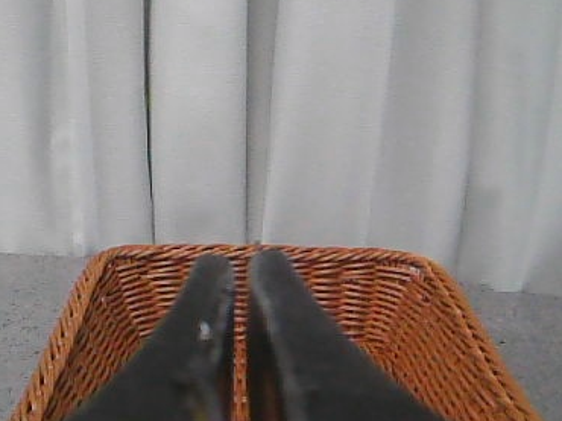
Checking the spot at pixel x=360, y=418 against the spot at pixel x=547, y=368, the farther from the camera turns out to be the spot at pixel x=547, y=368.
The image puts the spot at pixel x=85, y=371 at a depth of 420 millimeters.
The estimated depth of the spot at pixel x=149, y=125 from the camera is 629 millimeters.
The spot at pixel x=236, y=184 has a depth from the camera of 636 millimeters.
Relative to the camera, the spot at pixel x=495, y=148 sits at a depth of 650 millimeters.
